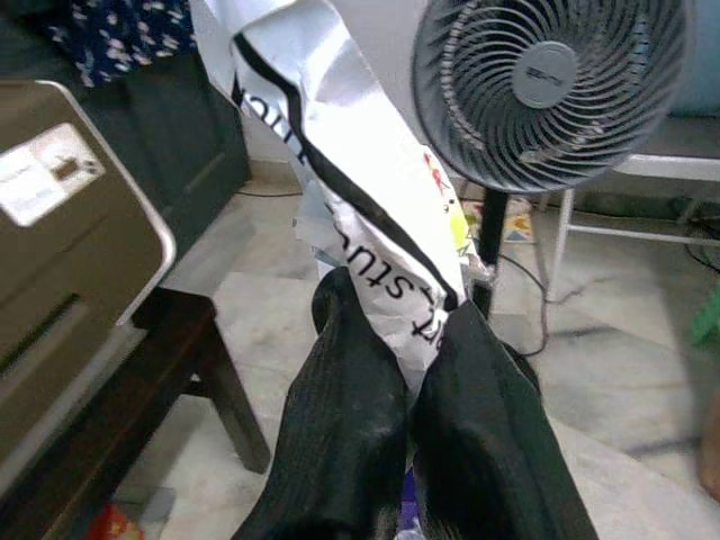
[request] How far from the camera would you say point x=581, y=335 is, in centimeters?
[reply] Approx. 101.2 cm.
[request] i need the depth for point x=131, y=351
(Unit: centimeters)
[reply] Approx. 52.6 cm.
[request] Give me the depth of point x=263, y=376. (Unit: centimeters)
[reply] Approx. 98.5 cm.
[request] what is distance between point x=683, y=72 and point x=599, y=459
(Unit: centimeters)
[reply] Approx. 67.3 cm.
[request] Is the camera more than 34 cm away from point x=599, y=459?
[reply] Yes.
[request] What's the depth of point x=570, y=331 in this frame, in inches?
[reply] Approx. 40.2 in.
